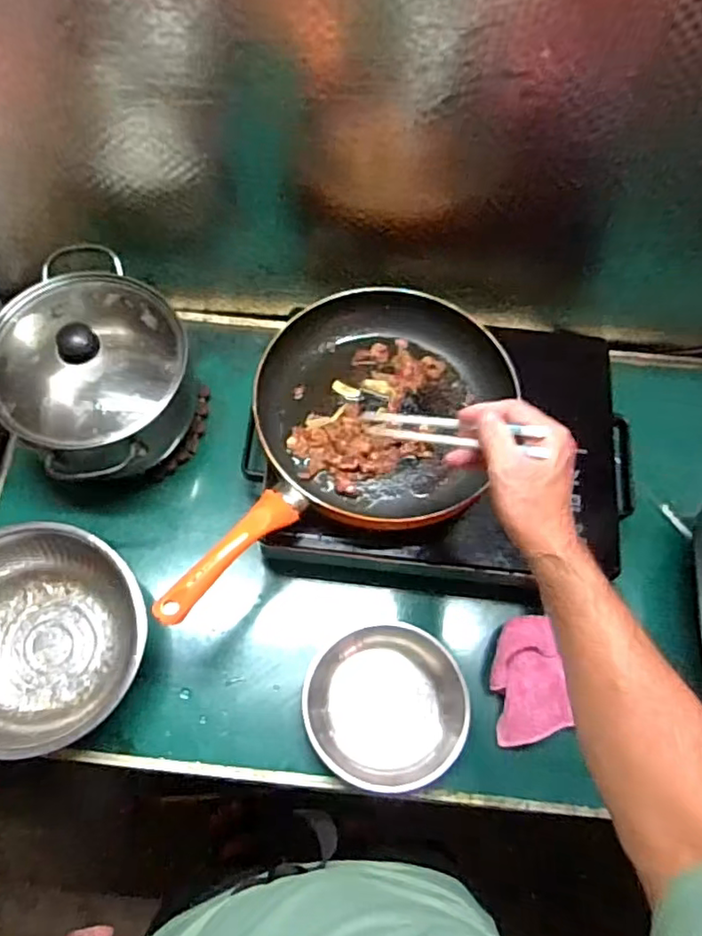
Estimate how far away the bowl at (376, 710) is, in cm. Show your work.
Edges: (385, 625), (385, 795)
True span ≈ 18.1 cm
Span in pixels = 795 - 625 = 170 px
Focal length ≈ 610 px
Depth = focal length * true span / span in pixels = 610 * 18.1 / 170 = 64.9 cm
